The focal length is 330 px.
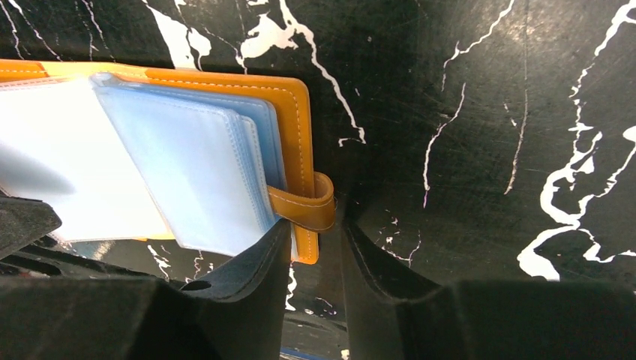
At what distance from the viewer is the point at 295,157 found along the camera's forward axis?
0.121 metres

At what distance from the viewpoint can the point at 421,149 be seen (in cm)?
11.3

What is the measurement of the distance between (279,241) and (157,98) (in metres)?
0.064

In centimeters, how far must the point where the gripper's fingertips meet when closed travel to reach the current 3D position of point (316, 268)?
4.7

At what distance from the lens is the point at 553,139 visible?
3.92 inches

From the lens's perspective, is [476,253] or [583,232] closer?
[583,232]

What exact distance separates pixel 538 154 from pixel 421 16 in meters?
0.059

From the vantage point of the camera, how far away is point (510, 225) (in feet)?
0.420

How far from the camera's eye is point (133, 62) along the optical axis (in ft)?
0.381

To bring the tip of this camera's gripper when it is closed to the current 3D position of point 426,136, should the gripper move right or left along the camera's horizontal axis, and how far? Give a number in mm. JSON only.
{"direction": "right", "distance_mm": 38}

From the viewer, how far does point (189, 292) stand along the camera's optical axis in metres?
0.064

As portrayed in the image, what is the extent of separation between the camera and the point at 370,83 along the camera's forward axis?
101 millimetres

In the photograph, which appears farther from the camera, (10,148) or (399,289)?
(10,148)

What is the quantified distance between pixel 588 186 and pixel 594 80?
0.131 ft

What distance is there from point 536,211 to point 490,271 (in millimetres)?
43

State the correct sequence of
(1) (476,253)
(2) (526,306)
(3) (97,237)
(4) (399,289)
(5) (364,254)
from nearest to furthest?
1. (2) (526,306)
2. (4) (399,289)
3. (5) (364,254)
4. (1) (476,253)
5. (3) (97,237)

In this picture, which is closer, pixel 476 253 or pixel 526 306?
pixel 526 306

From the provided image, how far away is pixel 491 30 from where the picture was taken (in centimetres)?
8.3

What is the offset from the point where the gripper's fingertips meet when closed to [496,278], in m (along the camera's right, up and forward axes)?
(0.087, -0.026, 0.004)

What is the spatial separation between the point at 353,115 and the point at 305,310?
0.162 metres

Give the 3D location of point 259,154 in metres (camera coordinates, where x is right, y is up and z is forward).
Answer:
(-0.020, 0.010, 0.113)

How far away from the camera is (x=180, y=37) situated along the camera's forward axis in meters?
0.105

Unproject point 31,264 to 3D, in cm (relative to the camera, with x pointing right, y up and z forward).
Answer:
(-27.4, -7.7, 30.7)

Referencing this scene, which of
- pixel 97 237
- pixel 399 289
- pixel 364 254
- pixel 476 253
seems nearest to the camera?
pixel 399 289

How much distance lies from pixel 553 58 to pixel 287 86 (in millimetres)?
74

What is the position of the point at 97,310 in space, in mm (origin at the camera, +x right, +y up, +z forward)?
(-22, -12, 31)

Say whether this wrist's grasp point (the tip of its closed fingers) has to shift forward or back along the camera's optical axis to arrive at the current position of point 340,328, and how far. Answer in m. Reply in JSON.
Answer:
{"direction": "forward", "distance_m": 0.095}
